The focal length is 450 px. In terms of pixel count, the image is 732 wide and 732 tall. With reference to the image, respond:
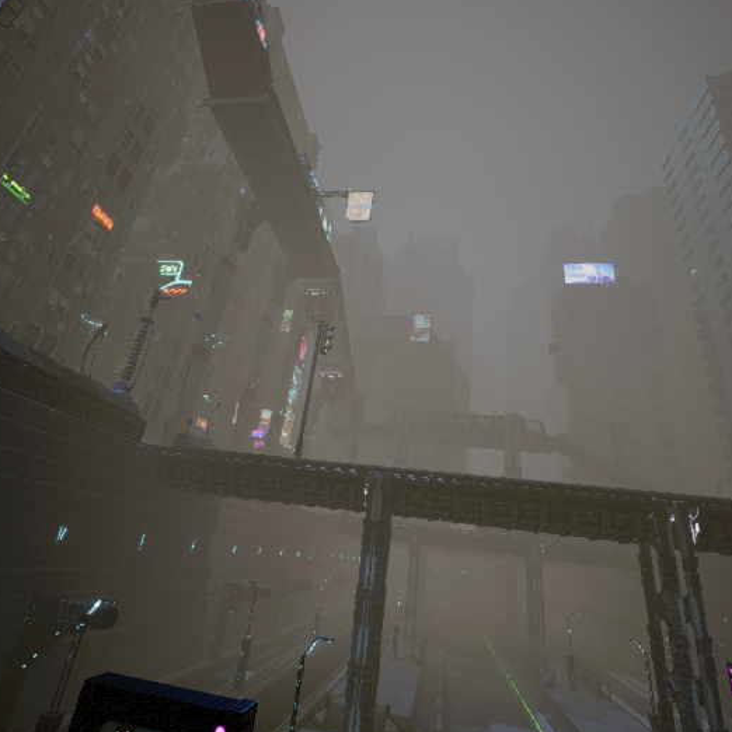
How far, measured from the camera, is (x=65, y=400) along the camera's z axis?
19650mm

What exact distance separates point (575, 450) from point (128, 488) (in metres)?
62.7

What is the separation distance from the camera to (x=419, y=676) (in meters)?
37.3

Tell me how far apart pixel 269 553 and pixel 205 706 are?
4106cm

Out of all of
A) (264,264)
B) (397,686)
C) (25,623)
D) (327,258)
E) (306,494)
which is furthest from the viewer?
(264,264)

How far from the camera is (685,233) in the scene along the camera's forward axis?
7445 cm

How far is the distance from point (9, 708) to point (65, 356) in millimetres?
22175

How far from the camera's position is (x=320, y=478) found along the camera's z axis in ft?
78.4

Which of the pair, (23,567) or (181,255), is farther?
(181,255)

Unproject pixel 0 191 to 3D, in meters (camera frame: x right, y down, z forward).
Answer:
(-21.29, -10.21, 25.29)

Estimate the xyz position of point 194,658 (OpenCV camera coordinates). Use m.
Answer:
(-11.74, 19.76, 31.42)

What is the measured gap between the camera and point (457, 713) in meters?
32.8

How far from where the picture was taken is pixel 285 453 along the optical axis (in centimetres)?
7530

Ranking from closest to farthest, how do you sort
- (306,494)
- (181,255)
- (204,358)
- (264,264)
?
(306,494) < (204,358) < (181,255) < (264,264)

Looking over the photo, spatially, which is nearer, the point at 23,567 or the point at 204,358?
the point at 23,567

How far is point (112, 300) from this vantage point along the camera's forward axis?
41701 mm

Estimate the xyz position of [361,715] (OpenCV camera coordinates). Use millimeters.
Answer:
(-252, 14920, 20049)

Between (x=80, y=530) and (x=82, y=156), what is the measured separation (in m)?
27.3

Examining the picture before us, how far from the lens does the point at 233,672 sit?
30737 mm

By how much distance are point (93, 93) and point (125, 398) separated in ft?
77.1

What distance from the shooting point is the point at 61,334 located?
2997 cm

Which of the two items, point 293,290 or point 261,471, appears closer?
point 261,471

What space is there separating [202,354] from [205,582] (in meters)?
17.2
